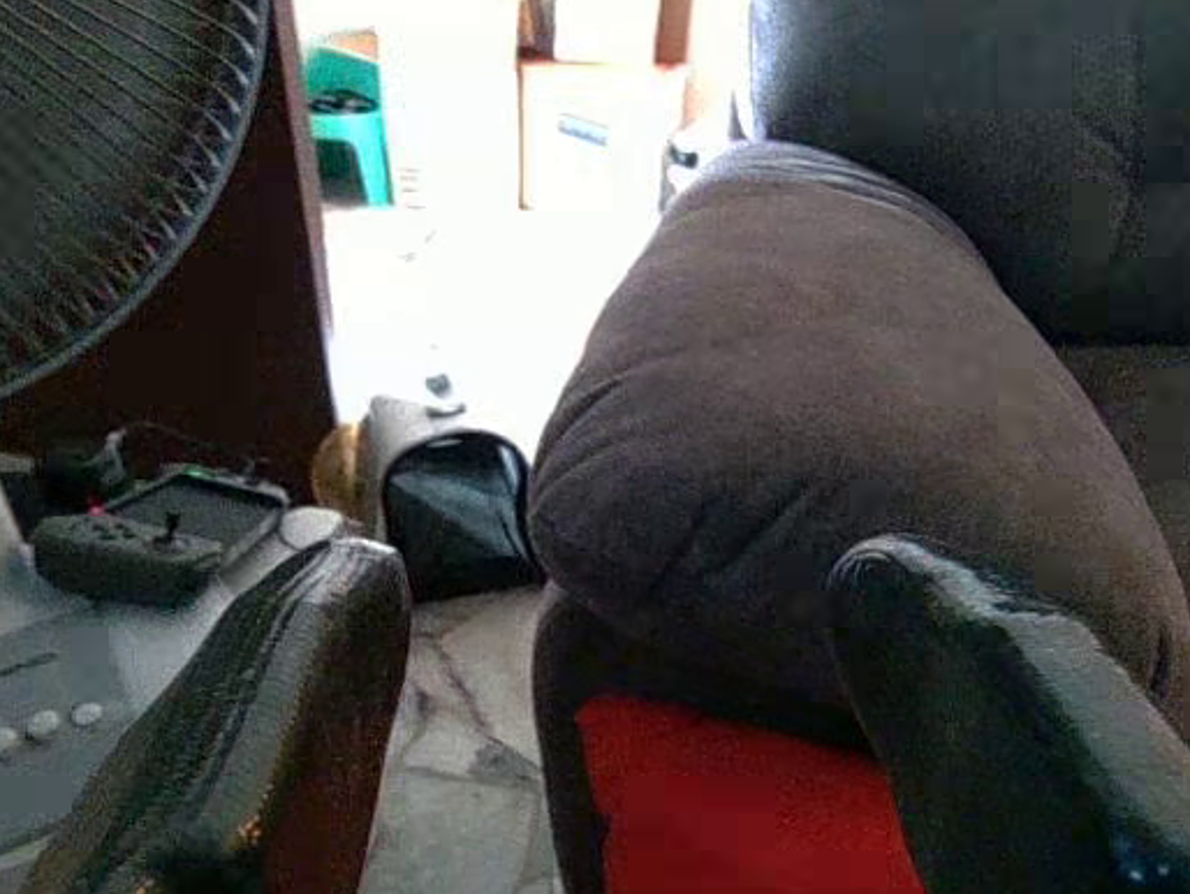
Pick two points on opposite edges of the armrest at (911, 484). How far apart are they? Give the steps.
Physical span ≈ 26.3 cm
Edge pixels: (594, 331), (1188, 619)
Apparent span = √((1188 − 594)² + (619 − 331)²) = 660 px
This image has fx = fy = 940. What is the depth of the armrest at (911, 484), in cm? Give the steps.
Depth = focal length × physical span ÷ apparent span = 940 × 26.3 ÷ 660 = 37.5 cm
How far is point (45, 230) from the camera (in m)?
0.35
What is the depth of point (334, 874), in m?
0.07
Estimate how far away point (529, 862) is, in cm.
84.3
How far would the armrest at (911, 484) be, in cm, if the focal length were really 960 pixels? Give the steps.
Depth = focal length × physical span ÷ apparent span = 960 × 26.3 ÷ 660 = 38.3 cm
